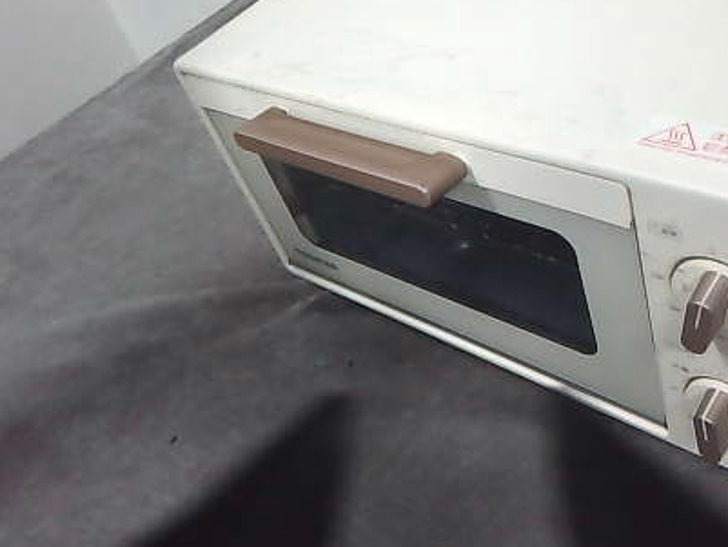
Tell me how far into the scene point [153, 242] sits, measured from the camera. Round it.
Around 0.72 m.

What's the z-distance of point [160, 328] from the camera? Round it.
0.64 m or so.

What's the distance to the oven at [612, 149] from the camera position? Round it.
0.30 m or so.

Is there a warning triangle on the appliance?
Yes, a red warning triangle is printed on its top.

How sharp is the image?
Slightly soft and grainy.

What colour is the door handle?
The door handle is brown.

